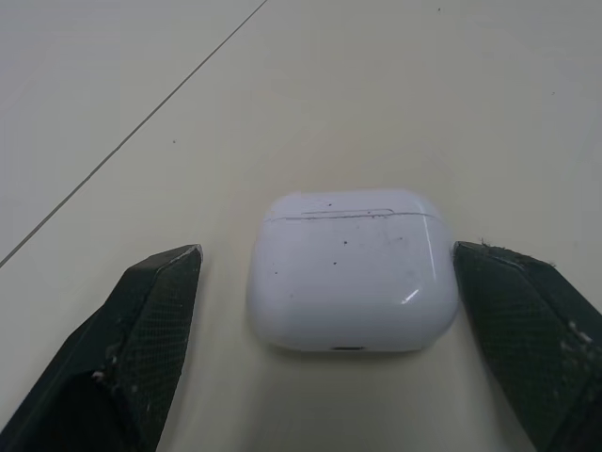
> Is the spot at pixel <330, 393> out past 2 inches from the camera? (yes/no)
yes
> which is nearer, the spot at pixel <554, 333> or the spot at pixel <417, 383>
spot at pixel <554, 333>
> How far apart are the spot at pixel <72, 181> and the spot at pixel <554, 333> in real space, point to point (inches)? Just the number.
6.8
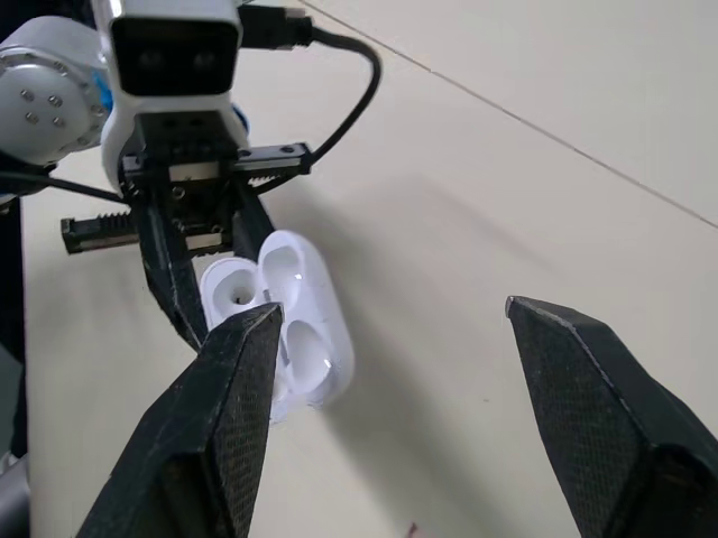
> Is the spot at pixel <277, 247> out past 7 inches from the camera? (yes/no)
no
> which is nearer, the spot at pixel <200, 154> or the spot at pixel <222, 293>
spot at pixel <222, 293>
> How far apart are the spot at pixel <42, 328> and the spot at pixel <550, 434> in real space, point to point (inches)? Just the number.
14.1
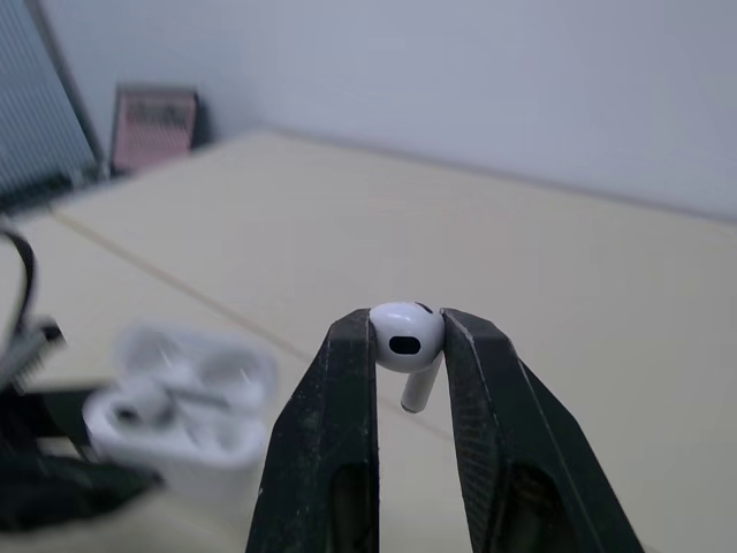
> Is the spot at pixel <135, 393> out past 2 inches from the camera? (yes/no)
yes
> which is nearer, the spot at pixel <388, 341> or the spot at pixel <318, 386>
spot at pixel <318, 386>
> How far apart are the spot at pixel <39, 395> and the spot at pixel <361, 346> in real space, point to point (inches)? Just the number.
6.3
